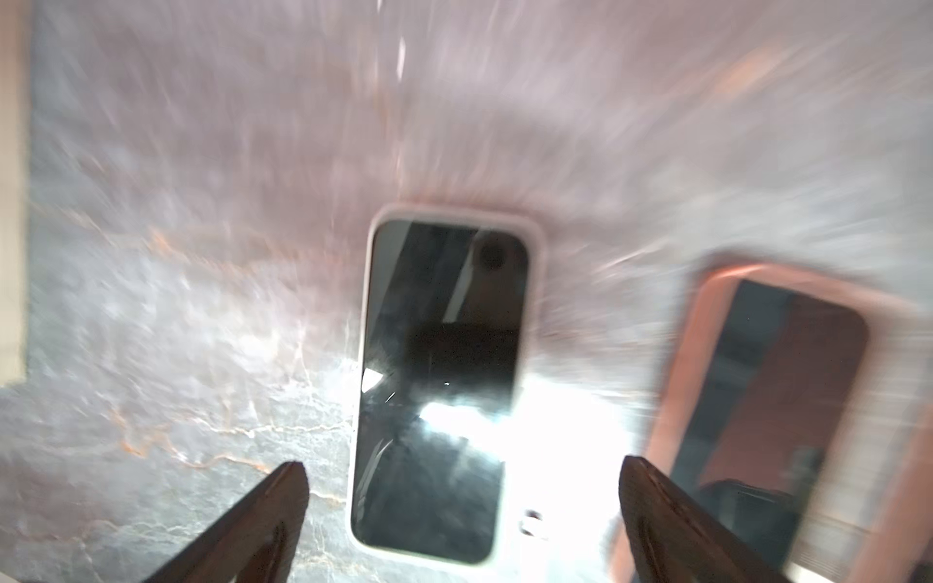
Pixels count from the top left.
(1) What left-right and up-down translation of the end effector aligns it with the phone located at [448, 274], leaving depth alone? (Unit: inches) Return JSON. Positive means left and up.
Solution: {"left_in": 0.3, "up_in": 1.0}
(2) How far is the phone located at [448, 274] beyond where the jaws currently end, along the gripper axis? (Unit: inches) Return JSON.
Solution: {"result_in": 2.9}
